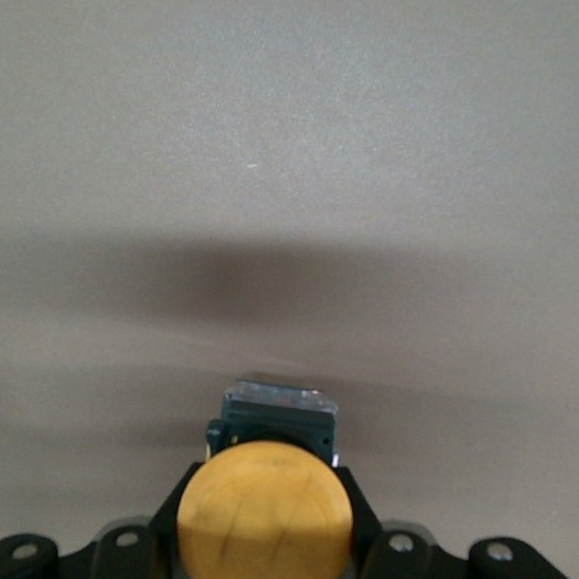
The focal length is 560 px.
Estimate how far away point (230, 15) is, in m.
0.196
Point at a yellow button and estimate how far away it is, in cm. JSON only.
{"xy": [265, 516], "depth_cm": 11.8}
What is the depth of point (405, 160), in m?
0.208
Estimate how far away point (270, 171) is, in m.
0.206
